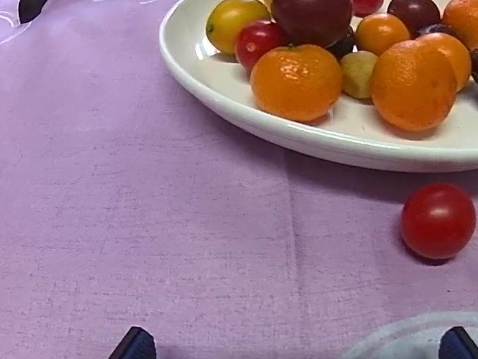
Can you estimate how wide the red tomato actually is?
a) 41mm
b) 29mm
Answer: b) 29mm
